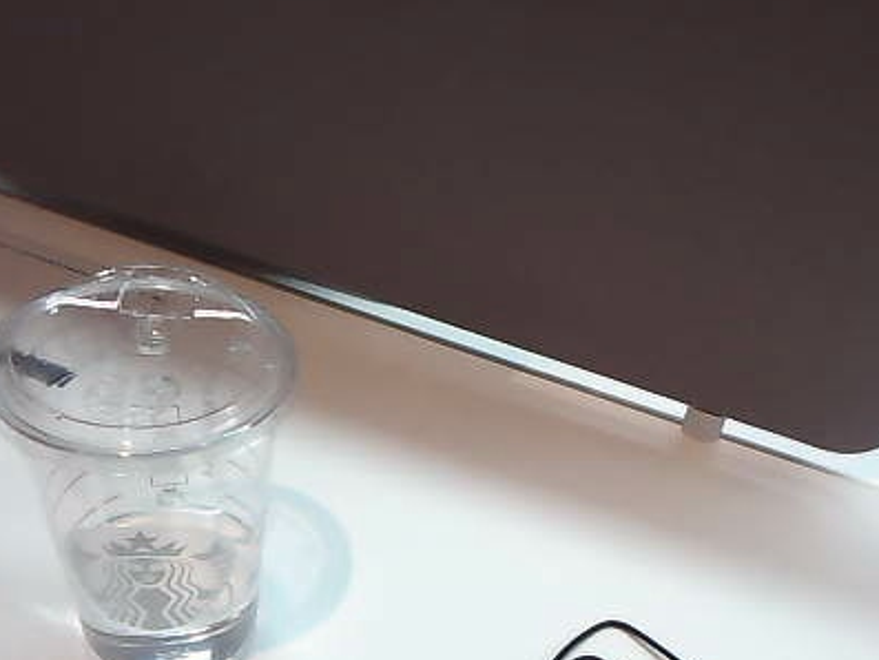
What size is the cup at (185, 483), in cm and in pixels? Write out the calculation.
Real size ≈ 15.1 cm
Edges: (97, 276), (249, 632)
Size in pixels = √((249 − 97)² + (632 − 276)²) = 387 px
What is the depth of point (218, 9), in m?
0.497
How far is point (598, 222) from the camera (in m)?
0.509
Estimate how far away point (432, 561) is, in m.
0.482
